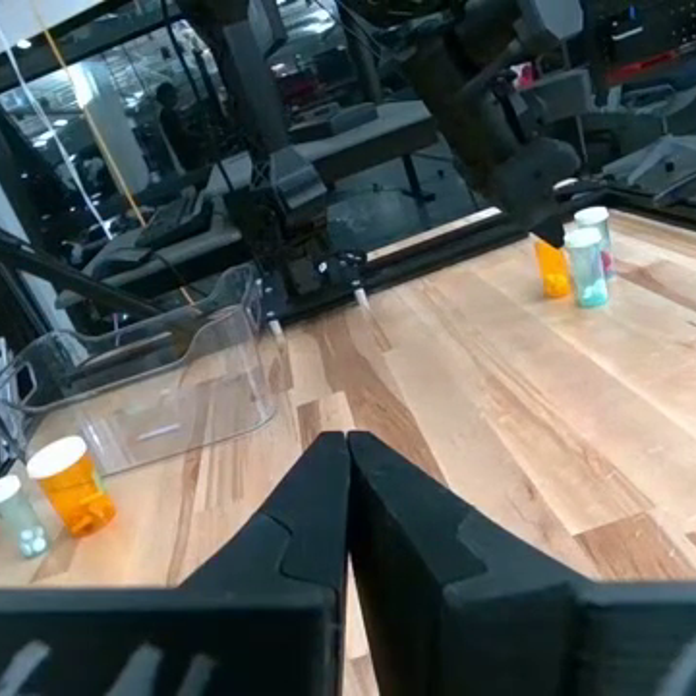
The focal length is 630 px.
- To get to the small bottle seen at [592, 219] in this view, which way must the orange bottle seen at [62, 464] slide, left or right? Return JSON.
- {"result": "right"}
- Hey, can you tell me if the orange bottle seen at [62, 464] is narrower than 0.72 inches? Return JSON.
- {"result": false}
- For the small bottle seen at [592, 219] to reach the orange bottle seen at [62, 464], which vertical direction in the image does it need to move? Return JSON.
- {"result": "down"}
